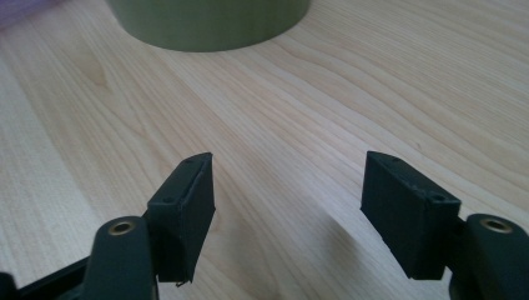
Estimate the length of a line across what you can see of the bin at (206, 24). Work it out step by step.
Physical size: about 12.3 cm
Opposite edges: (121, 26), (293, 26)
Apparent size = 293 - 121 = 172 px
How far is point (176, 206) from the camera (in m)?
0.064
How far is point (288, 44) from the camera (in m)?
0.189
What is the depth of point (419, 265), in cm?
6.9
